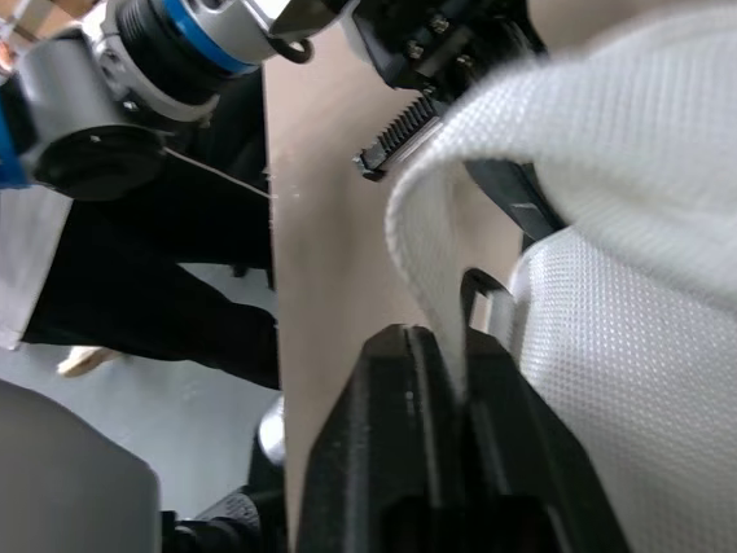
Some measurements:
(1) quick q: the spot at <298, 295> farther from cam than the spot at <448, 415>?
(A) No
(B) Yes
Solution: (B)
(2) the depth at the spot at <68, 64>?
(A) 5.6 cm
(B) 11.7 cm
(C) 24.6 cm
(D) 51.8 cm
Solution: (C)
(3) Does the spot at <393, 398> lie beyond 4 cm of the camera?
(A) No
(B) Yes
Solution: (B)
(4) Guess how far the spot at <176, 114> is from the lens.
(A) 14.7 cm
(B) 25.6 cm
Solution: (B)
